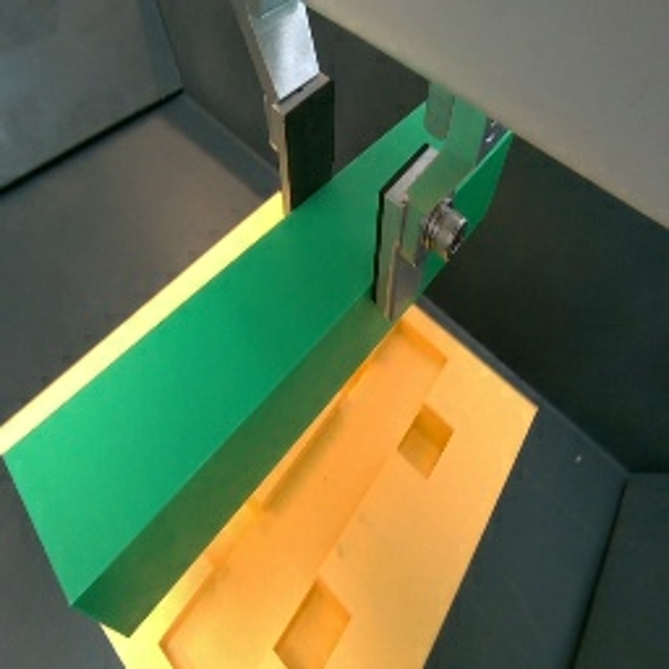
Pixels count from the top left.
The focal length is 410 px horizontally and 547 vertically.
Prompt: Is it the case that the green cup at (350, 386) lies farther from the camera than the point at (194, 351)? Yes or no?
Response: Not in the image

Prompt: Locate the bar with one point.
Response: (236, 393)

